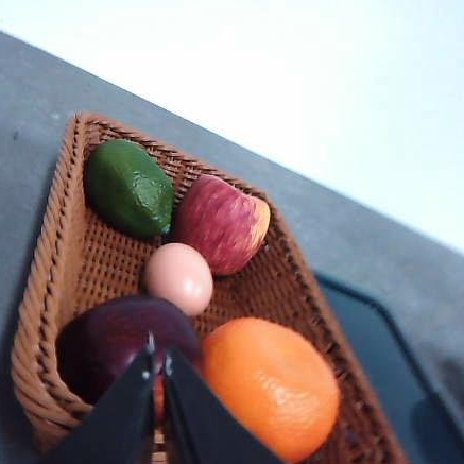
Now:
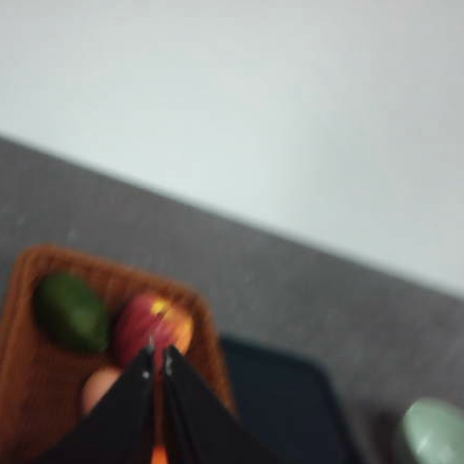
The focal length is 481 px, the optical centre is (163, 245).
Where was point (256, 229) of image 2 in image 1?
[295, 177]
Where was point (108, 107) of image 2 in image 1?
[150, 19]
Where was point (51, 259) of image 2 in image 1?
[105, 127]
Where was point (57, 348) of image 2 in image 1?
[109, 230]
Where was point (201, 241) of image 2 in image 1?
[242, 175]
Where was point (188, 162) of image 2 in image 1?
[229, 93]
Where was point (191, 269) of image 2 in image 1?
hidden
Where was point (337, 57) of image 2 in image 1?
out of view
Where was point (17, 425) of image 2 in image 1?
[72, 290]
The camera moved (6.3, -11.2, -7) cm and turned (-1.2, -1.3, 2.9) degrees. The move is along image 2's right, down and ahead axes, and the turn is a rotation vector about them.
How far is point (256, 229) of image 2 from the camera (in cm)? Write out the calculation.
Same point in image 1: (295, 177)
Lens distortion: small
With the camera's turn undone = (295, 177) rotated by (1.2, 1.3, -2.9) degrees = (303, 159)
Parallax in y = 159 - 229 = -70 px
Pixels from centre = 159 - 245 = -86 px
Depth = (focal length * move down - pixels from centre * move ahead) / parallax = (481 * (-11.2) - (-86) * (-7)) / (-70) = (-5387.2 - 602) / (-70) = -5989.2 / (-70) = 85.6 cm
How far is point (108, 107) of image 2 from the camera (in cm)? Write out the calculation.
Same point in image 1: (150, 19)
Lens distortion: small
With the camera's turn undone = (150, 19) rotated by (1.2, 1.3, -2.9) degrees = (149, 7)
Parallax in y = 7 - 107 = -100 px
Pixels from centre = 7 - 245 = -238 px
Depth = (focal length * move down - pixels from centre * move ahead) / parallax = (481 * (-11.2) - (-238) * (-7)) / (-100) = (-5387.2 - 1666) / (-100) = -7053.2 / (-100) = 70.5 cm
